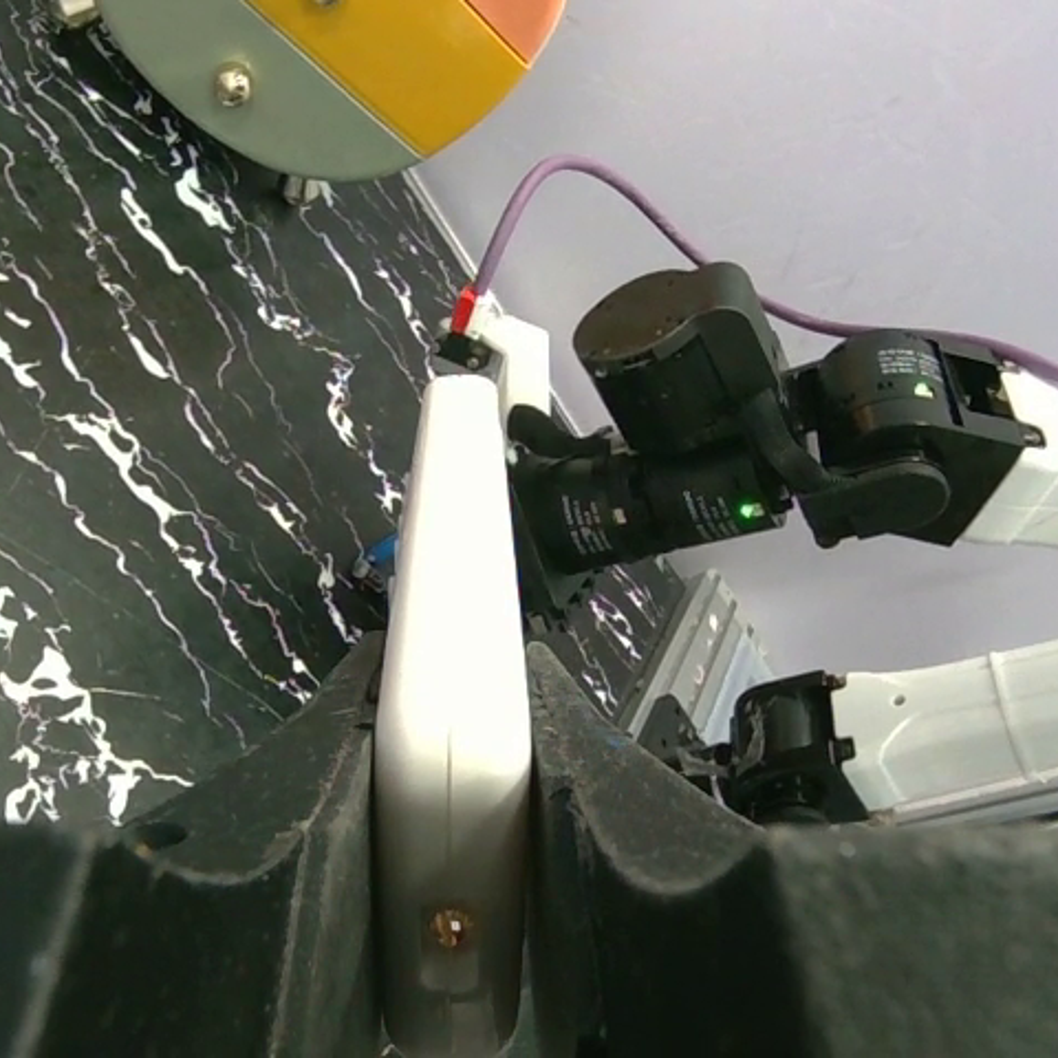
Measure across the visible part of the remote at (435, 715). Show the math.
True span ≈ 1.6 cm
Endpoints: (378, 714), (530, 718)
Apparent span = √((530 − 378)² + (718 − 714)²) = 152 px
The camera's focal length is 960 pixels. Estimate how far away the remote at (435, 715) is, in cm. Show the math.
Depth = focal length × true span ÷ apparent span = 960 × 1.6 ÷ 152 = 10.1 cm
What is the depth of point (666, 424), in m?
0.38
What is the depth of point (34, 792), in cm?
34.0
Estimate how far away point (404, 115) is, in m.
0.53
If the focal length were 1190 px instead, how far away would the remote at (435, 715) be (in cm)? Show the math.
Depth = focal length × true span ÷ apparent span = 1190 × 1.6 ÷ 152 = 12.5 cm
